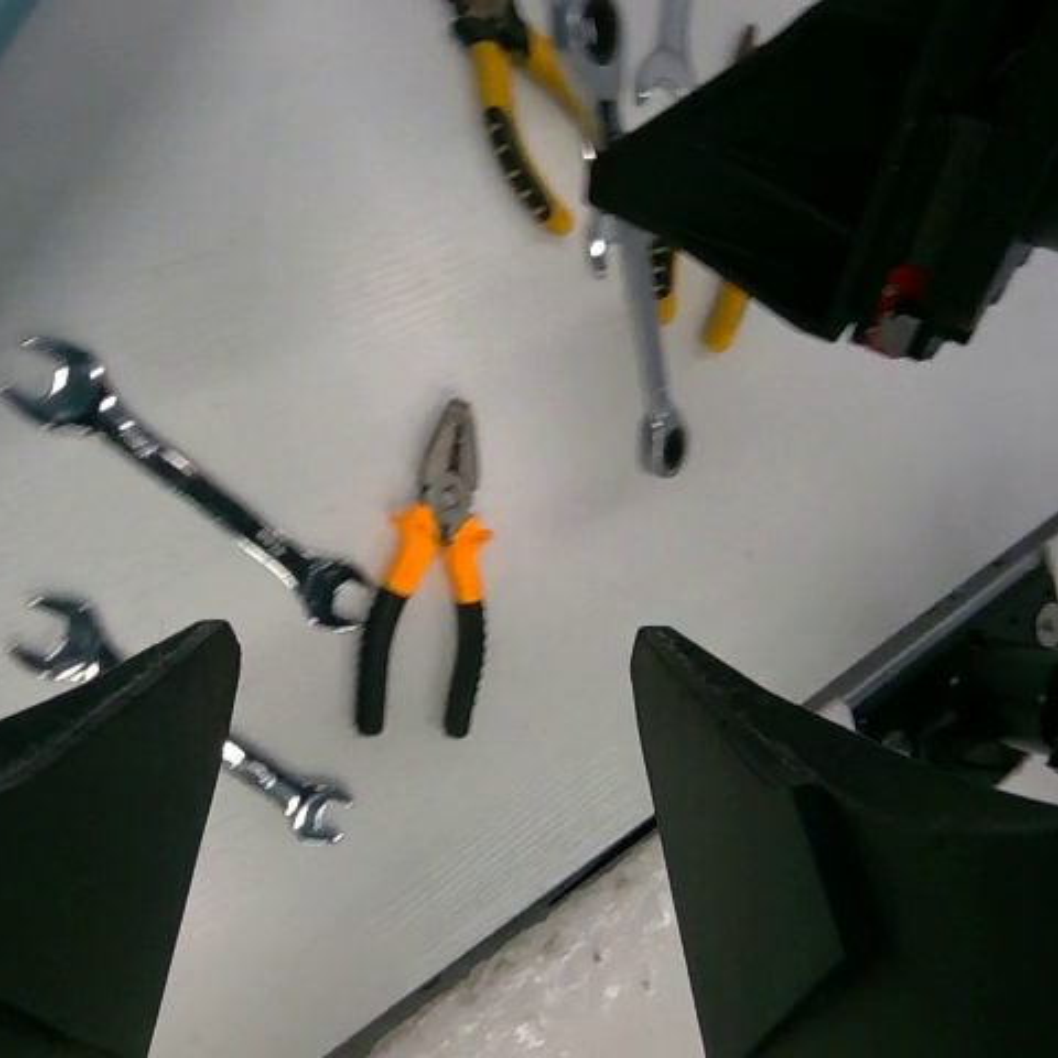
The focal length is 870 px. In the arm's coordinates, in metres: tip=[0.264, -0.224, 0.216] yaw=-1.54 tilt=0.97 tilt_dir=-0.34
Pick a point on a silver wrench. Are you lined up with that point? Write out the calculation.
Silver wrench: at (600, 76)
Going straight down, the gripper lands at: (206, 585)
Gap right in the picture ≈ 0.170 m
Gap up in the picture ≈ 0.230 m
Picture right, in the arm's axes = (cos(yaw), sin(yaw)) = (cos(-1.54), sin(-1.54)) = (0.031, -1.000)
Picture up, in the arm's axes = (-sin(yaw), cos(yaw)) = (1.000, 0.031)
Move = gap right · picture right + gap up · picture up = 0.170 · (0.031, -1.000) + 0.230 · (1.000, 0.031) = (0.235, -0.163) m
Goal = tip + move = (0.264, -0.224) + (0.235, -0.163) = (0.499, -0.387) m
Length of the move = √(0.235² + (-0.163)²) = 0.286 m
Lined up (within 0.02 m)? 0.286 ≥ 0.02, so no
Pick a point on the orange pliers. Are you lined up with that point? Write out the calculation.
Orange pliers: at (439, 523)
Going straight down, the gripper lands at: (206, 585)
Gap right in the picture ≈ 0.091 m
Gap up in the picture ≈ 0.024 m
Picture right, in the arm's axes = (cos(yaw), sin(yaw)) = (cos(-1.54), sin(-1.54)) = (0.031, -1.000)
Picture up, in the arm's axes = (-sin(yaw), cos(yaw)) = (1.000, 0.031)
Move = gap right · picture right + gap up · picture up = 0.091 · (0.031, -1.000) + 0.024 · (1.000, 0.031) = (0.027, -0.090) m
Goal = tip + move = (0.264, -0.224) + (0.027, -0.090) = (0.291, -0.314) m
Length of the move = √(0.027² + (-0.090)²) = 0.094 m
Lined up (within 0.02 m)? 0.094 ≥ 0.02, so no
